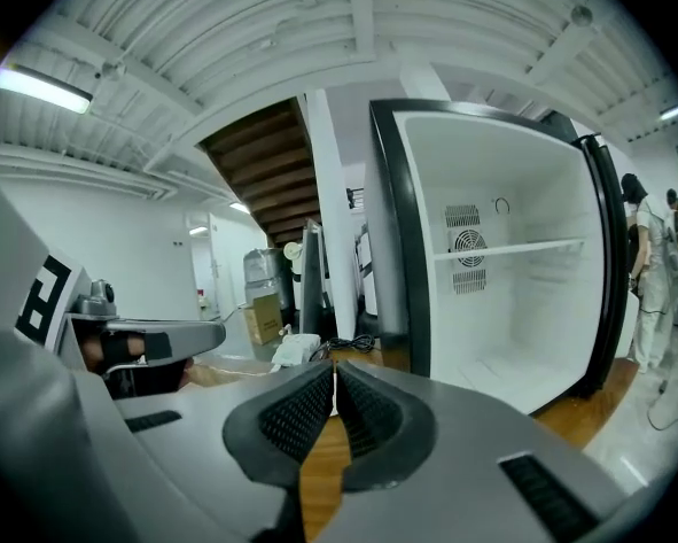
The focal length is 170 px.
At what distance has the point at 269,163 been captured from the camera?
2.513 meters

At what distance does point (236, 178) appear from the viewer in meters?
2.607

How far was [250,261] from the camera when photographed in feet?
8.713

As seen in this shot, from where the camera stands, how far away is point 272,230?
3709 mm

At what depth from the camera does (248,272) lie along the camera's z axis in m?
2.661

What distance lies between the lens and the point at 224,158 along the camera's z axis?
2278 mm
